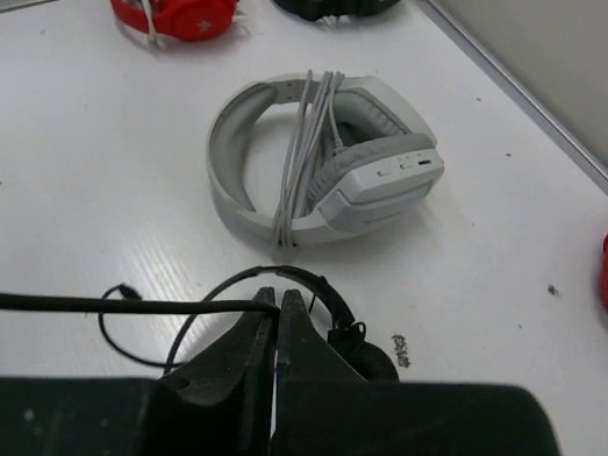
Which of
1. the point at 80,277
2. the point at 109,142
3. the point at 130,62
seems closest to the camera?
the point at 80,277

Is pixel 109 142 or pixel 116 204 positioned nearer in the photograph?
pixel 116 204

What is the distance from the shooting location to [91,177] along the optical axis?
1.403 feet

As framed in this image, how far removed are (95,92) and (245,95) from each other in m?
0.171

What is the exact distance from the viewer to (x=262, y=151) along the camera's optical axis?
46.8 centimetres

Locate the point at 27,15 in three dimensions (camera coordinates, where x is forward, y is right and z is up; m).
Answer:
(0.523, -0.319, 0.245)

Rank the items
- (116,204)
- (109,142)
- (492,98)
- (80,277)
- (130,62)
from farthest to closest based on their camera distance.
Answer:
(492,98) > (130,62) > (109,142) > (116,204) > (80,277)

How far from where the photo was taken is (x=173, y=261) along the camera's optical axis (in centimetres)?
39.7

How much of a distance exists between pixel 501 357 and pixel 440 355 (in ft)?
0.184

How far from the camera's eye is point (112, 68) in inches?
19.65

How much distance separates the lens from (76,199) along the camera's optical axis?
1.359ft

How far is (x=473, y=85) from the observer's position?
56.4 cm

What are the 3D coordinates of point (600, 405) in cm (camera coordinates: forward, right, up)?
(38.3, 25.2, -15.1)

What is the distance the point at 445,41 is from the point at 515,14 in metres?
0.087

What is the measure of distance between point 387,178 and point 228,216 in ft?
0.512

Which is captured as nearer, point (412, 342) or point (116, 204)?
point (412, 342)

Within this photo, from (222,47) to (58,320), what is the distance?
1.155 feet

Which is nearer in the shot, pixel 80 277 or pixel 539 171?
pixel 80 277

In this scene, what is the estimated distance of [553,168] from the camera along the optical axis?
514 mm

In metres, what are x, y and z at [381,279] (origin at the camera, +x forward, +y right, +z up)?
(0.415, 0.071, -0.047)

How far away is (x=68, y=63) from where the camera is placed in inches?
19.44

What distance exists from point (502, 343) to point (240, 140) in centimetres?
30.2

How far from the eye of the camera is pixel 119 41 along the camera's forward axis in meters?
0.520
